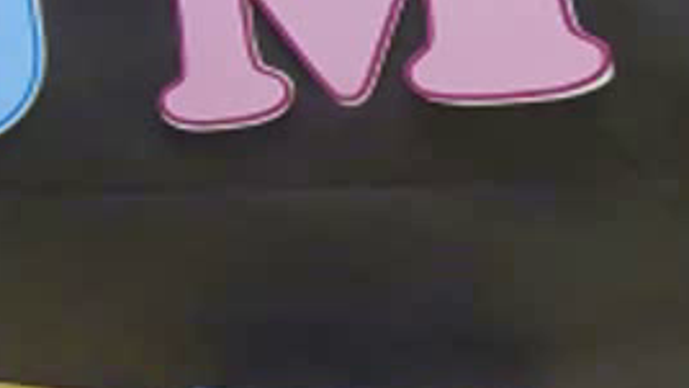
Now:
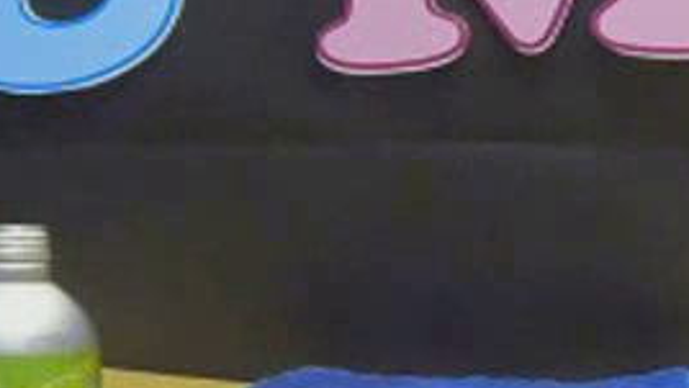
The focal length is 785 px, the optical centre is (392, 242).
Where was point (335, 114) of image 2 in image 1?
[185, 165]
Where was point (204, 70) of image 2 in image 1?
[69, 128]
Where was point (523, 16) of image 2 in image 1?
[340, 69]
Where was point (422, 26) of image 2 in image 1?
[250, 83]
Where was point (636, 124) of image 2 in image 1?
[463, 166]
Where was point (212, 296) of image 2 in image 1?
[101, 329]
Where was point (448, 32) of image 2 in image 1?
[273, 87]
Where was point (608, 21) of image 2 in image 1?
[420, 71]
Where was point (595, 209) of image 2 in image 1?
[421, 249]
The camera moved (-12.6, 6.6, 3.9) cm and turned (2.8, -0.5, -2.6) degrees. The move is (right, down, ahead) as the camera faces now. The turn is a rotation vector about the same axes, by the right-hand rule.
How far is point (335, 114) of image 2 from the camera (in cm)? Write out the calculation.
Same point in image 1: (185, 165)
Lens distortion: too large to triangulate
Depth ≈ 61.9 cm
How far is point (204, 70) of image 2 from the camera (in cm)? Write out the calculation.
Same point in image 1: (69, 128)
Lens distortion: too large to triangulate
Depth ≈ 63.9 cm
